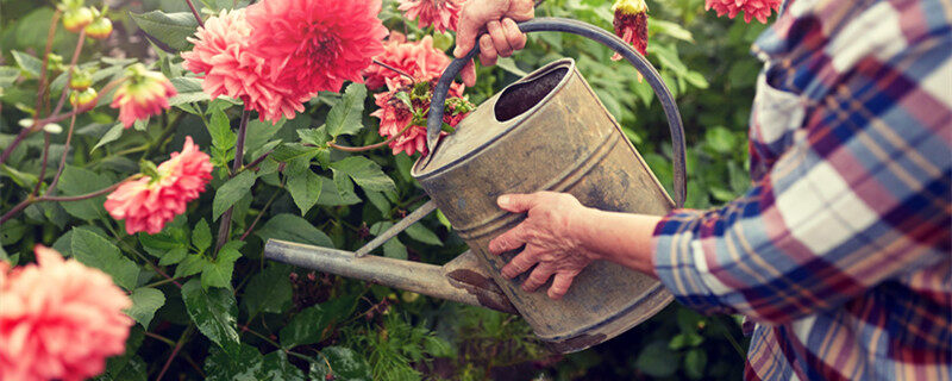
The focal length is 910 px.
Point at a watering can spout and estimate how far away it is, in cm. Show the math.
Location: (400, 273)
Edges: (264, 247), (505, 294)
Apparent size = √((505 − 264)² + (294 − 247)²) = 246 px
Physical size ≈ 34.1 cm
Distance = focal length × physical size ÷ apparent size = 910 × 34.1 ÷ 246 = 126.1 cm
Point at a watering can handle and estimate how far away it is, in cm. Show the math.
Location: (605, 41)
Edges: (448, 67), (676, 105)
Apparent size = √((676 − 448)² + (105 − 67)²) = 231 px
Physical size ≈ 29.6 cm
Distance = focal length × physical size ÷ apparent size = 910 × 29.6 ÷ 231 = 116.6 cm
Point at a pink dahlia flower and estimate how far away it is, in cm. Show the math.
Location: (239, 69)
Edges: (198, 31), (293, 117)
Apparent size = √((293 − 198)² + (117 − 31)²) = 128 px
Physical size ≈ 15.7 cm
Distance = focal length × physical size ÷ apparent size = 910 × 15.7 ÷ 128 = 111.6 cm
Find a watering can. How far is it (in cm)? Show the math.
Location: (525, 161)
Edges: (268, 257), (675, 111)
Apparent size = √((675 − 268)² + (257 − 111)²) = 432 px
Physical size ≈ 55.2 cm
Distance = focal length × physical size ÷ apparent size = 910 × 55.2 ÷ 432 = 116.3 cm
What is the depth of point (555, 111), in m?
1.089
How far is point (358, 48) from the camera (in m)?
1.121
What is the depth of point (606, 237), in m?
1.038
